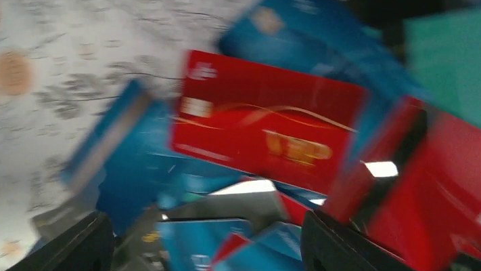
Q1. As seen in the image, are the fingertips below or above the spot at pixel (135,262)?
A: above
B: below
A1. A: above

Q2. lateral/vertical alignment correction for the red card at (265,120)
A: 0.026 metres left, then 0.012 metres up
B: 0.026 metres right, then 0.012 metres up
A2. B: 0.026 metres right, then 0.012 metres up

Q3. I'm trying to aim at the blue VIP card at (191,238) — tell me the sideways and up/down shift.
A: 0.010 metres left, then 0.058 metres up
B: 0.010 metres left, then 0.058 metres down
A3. B: 0.010 metres left, then 0.058 metres down

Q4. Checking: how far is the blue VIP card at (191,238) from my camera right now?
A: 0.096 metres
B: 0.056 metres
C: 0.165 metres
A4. C: 0.165 metres

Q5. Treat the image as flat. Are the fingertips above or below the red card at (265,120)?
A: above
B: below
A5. B: below

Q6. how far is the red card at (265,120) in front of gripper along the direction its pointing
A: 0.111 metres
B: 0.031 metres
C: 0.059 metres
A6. C: 0.059 metres

